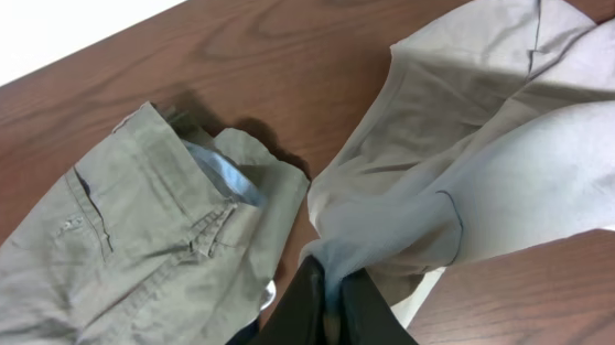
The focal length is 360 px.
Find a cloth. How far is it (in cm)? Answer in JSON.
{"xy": [135, 262], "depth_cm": 30.8}
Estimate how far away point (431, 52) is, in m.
0.41
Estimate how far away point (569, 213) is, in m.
0.29
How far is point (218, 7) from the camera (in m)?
0.52
